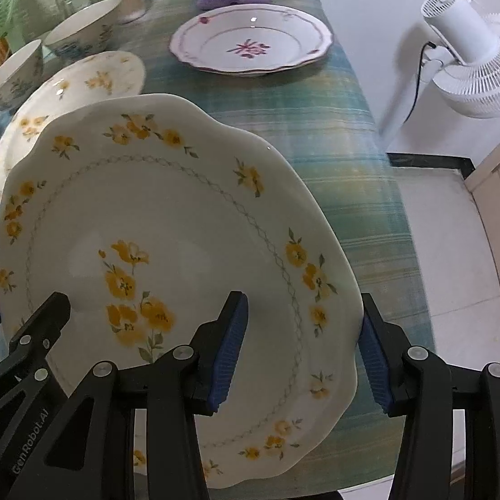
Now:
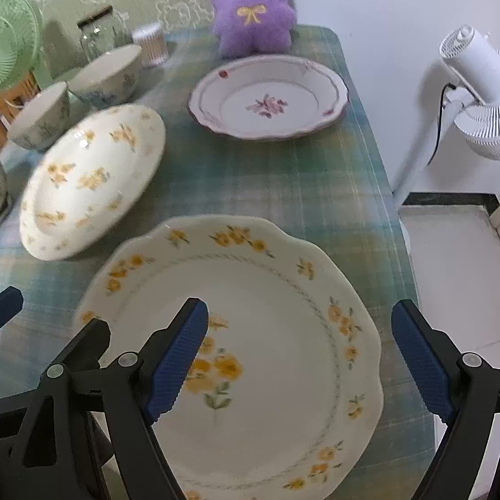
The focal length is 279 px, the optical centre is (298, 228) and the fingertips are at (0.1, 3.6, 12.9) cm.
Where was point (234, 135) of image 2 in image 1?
[216, 69]
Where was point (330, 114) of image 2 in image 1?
[315, 53]
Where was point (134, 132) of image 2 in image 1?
[111, 75]
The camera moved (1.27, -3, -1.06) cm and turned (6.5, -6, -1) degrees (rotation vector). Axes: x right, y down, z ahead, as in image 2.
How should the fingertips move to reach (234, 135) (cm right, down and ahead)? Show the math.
Same point in image 1: (216, 69)
Lens distortion: too large to triangulate
Depth ≈ 23.6 cm
Right of the camera ≈ -5.8 cm
Down from the camera ≈ -8.4 cm
Offset = (right, down, depth) − fingertips = (-5.8, -8.4, 23.6) − (0.1, 3.6, 12.9) = (-5.9, -12.0, 10.7) cm
Would closing now pinch that exact spot? no
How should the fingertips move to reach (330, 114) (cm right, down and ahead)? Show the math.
Same point in image 1: (315, 53)
Lens distortion: too large to triangulate
Depth ≈ 25.6 cm
Right of the camera ≈ 3.1 cm
Down from the camera ≈ -11.2 cm
Offset = (right, down, depth) − fingertips = (3.1, -11.2, 25.6) − (0.1, 3.6, 12.9) = (3.0, -14.8, 12.7) cm
Would closing now pinch that exact spot? no
